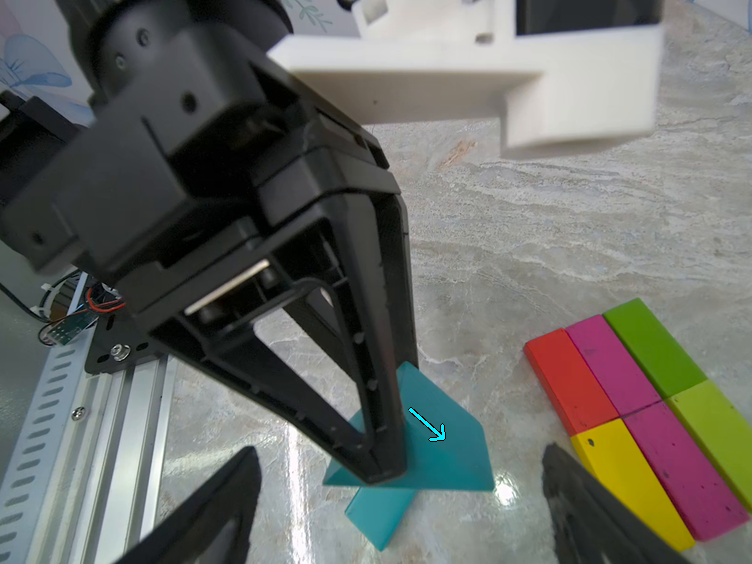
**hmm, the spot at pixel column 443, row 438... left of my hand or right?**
right

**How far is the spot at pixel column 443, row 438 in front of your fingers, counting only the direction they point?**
0.009m

